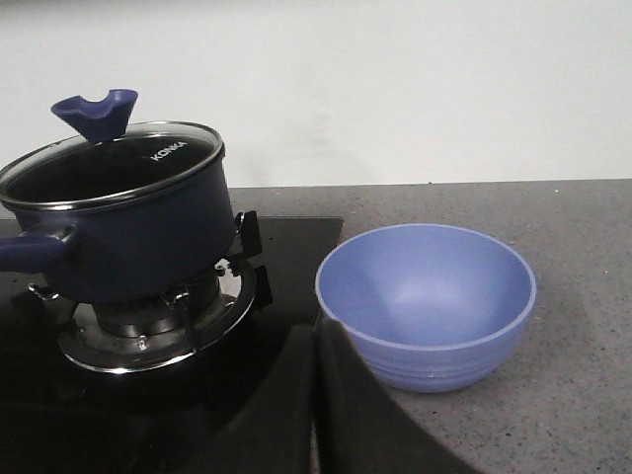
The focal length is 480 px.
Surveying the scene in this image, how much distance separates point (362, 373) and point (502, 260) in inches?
11.91

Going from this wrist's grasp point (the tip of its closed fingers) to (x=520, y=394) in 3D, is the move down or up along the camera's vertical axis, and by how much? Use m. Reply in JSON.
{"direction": "down", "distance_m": 0.082}

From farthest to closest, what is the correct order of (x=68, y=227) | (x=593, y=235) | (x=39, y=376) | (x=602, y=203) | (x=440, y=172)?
(x=440, y=172)
(x=602, y=203)
(x=593, y=235)
(x=39, y=376)
(x=68, y=227)

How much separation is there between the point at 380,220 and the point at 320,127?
0.505 feet

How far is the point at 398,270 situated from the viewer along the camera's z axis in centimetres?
40.9

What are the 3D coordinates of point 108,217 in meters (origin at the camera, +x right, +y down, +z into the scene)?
(-0.141, -0.006, 0.324)

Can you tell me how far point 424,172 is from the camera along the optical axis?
2.098ft

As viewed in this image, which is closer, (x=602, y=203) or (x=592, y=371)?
(x=592, y=371)

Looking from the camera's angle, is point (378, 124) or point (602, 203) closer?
point (602, 203)

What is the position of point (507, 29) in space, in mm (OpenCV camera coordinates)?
(208, -219, 541)

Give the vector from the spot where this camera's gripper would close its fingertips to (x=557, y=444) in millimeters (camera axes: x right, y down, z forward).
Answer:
(143, 101, 178)

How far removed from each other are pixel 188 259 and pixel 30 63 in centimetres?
45.4

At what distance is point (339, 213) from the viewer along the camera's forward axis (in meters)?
0.589

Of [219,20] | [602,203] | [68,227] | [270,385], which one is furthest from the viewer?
[219,20]

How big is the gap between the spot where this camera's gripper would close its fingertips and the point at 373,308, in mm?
279

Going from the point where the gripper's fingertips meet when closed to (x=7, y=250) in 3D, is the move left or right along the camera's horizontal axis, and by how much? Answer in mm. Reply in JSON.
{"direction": "left", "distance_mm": 179}

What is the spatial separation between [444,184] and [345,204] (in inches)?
5.31

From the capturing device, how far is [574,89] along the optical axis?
56.2 centimetres

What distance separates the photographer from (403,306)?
0.403m

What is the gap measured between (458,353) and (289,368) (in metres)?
0.210

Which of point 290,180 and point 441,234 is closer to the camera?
point 441,234

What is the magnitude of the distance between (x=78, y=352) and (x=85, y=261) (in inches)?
4.14

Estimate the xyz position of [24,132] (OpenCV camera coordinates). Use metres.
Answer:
(-0.418, -0.133, 0.690)

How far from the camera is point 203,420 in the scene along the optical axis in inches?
13.19

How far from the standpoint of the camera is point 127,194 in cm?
32.2

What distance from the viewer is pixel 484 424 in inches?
12.34

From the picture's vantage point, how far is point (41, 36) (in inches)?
24.23
